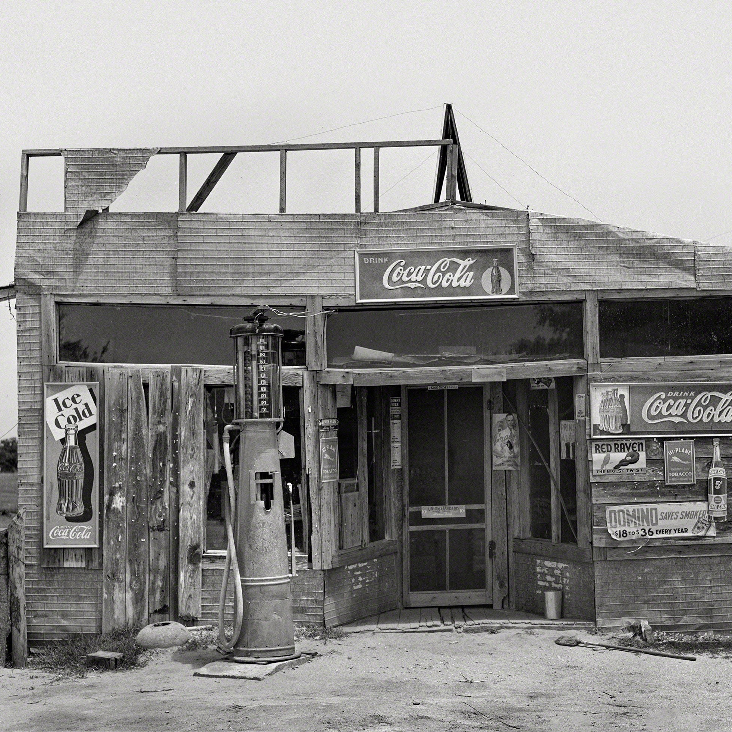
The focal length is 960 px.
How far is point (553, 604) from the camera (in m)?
9.656
